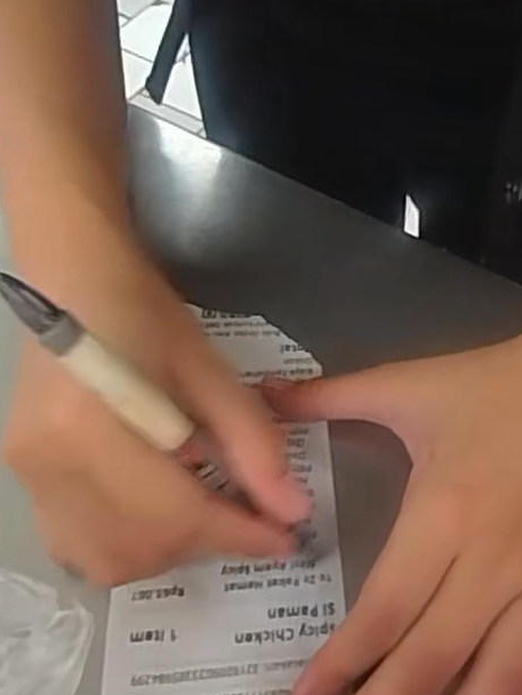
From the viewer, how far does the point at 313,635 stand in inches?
9.53

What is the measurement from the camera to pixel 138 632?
24.7 centimetres

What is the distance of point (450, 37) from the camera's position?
18.04 inches

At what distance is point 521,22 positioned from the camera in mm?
437

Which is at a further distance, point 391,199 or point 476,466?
point 391,199

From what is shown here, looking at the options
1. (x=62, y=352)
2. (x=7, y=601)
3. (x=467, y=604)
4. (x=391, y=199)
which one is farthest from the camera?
(x=391, y=199)

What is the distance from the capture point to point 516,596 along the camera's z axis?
21.7cm

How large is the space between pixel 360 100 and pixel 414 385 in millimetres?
290

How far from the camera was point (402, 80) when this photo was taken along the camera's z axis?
0.477 meters

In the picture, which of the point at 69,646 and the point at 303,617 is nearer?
the point at 69,646

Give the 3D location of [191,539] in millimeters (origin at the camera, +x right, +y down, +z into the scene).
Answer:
(-20, 56, 217)

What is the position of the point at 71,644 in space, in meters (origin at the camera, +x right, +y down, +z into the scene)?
(-0.052, 0.083, 0.213)

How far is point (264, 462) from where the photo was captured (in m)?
0.227

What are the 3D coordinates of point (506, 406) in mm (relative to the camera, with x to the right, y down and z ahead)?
(81, 20, 237)

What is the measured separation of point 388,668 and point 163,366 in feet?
0.368

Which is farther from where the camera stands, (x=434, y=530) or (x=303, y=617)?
(x=303, y=617)

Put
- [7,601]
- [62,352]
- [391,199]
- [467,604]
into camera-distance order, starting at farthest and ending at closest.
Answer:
1. [391,199]
2. [7,601]
3. [467,604]
4. [62,352]

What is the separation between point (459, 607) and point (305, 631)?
54 mm

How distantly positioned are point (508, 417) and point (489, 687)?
0.083 meters

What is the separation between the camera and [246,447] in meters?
0.227

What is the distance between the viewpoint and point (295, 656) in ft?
0.784

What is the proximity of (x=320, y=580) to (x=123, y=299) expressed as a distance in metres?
0.114

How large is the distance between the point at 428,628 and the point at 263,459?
71 millimetres
